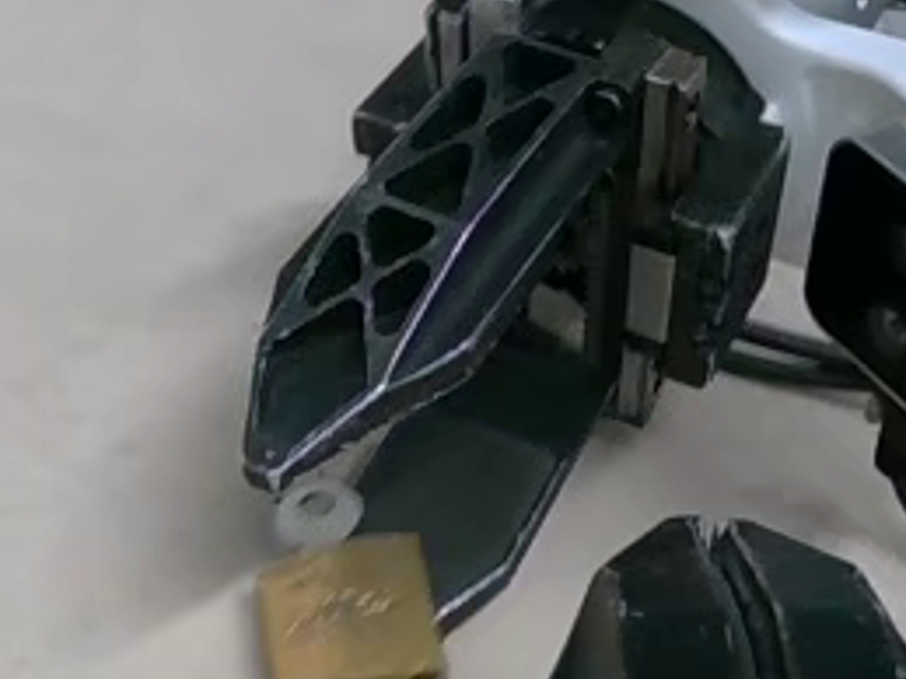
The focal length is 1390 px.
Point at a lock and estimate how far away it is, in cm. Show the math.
Pixel: (351, 624)
Edges: (267, 647), (435, 613)
Apparent span = sqrt((435 - 267)^2 + (647 - 613)^2) = 171 px
Physical span: about 2.5 cm
Depth = focal length * physical span / apparent span = 1390 * 2.5 / 171 = 20.3 cm
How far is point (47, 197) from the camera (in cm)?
24.6
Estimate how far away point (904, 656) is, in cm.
7.7
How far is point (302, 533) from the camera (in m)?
0.21
